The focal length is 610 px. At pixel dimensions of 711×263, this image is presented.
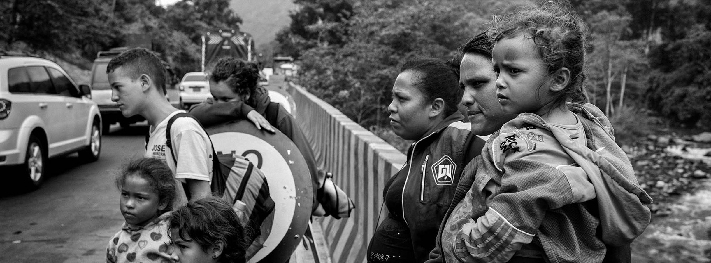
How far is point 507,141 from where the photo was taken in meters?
1.70

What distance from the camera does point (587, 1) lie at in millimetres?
41969

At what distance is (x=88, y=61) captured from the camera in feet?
135

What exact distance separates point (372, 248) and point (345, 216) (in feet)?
5.24

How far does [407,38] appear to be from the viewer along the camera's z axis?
66.4 feet

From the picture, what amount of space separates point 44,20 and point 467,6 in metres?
24.0

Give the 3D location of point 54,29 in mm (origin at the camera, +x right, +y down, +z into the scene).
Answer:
(-10121, -3408, 20453)

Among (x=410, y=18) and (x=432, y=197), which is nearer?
(x=432, y=197)

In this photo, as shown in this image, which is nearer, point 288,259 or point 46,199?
point 288,259

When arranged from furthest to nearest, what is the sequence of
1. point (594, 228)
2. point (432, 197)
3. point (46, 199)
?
point (46, 199)
point (432, 197)
point (594, 228)

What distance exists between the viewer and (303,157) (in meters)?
3.69

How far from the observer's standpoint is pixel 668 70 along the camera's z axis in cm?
3919

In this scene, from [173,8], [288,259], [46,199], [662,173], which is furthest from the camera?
[173,8]

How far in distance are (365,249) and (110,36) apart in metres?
32.5

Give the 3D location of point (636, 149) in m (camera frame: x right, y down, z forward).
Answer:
(13.95, 0.91, 30.22)

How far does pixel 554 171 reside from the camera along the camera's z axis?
1586 millimetres

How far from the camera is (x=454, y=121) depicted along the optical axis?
2.62 m

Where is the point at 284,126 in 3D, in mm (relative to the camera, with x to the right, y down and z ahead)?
(-509, -38, 4336)

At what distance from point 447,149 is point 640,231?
2.83 ft

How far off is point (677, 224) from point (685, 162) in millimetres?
9529

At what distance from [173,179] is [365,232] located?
2080mm

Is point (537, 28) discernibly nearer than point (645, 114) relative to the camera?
Yes

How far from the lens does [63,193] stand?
8.77m
